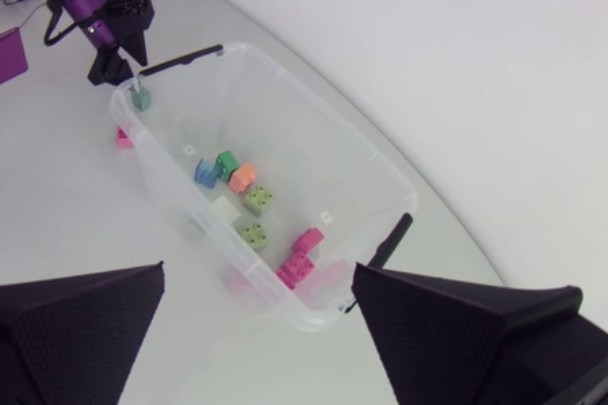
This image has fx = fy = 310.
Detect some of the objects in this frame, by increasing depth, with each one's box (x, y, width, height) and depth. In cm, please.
teal toy block: [131, 87, 21, 24], 29.4 cm
clear plastic bin: [111, 43, 306, 288], 36.5 cm
pink toy block: [279, 252, 35, 32], 38.6 cm
green toy block: [238, 222, 30, 29], 39.4 cm
pink toy block: [292, 228, 32, 25], 40.0 cm
blue toy block: [194, 158, 25, 30], 41.9 cm
green toy block: [242, 186, 32, 31], 42.3 cm
green toy block: [215, 150, 25, 32], 42.4 cm
pink toy block: [227, 163, 29, 31], 42.5 cm

